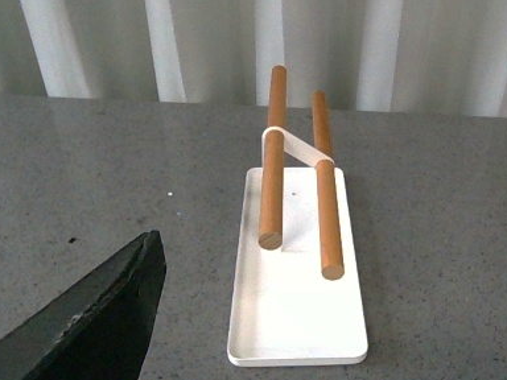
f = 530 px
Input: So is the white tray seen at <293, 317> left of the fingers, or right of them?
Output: Left
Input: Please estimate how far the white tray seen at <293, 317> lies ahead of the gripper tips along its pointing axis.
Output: Approx. 218 millimeters
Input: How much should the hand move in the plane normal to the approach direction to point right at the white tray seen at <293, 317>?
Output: Left: 34 millimeters, down: 261 millimeters
